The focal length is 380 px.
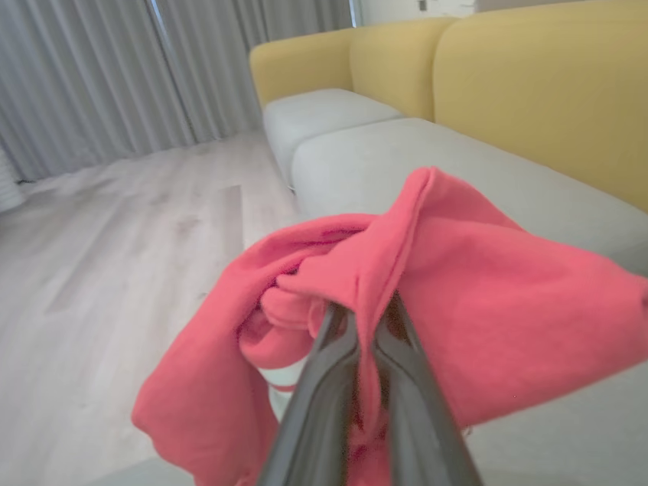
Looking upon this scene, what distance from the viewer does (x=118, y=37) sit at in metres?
3.021

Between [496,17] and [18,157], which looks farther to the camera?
[18,157]

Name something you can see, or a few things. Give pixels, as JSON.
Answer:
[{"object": "red garment", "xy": [486, 290]}]

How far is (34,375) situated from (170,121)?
105.76 inches

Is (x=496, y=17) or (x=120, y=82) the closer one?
(x=496, y=17)

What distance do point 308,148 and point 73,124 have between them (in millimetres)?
2800

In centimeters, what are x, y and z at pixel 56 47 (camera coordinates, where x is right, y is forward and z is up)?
(-199.3, 297.7, 145.7)

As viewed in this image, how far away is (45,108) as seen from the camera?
3143mm

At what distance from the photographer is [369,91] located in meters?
2.174

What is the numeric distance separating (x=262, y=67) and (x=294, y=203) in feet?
3.913

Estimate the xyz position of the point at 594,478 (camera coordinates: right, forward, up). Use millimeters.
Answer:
(208, 253, -183)

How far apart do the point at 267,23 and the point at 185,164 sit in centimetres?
137.4

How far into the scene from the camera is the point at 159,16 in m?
2.999

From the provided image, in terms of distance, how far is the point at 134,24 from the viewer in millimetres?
2999

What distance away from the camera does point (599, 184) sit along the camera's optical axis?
0.755m

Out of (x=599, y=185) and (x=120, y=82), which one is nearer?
(x=599, y=185)

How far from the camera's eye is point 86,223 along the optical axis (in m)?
2.161

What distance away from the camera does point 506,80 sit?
1.003m
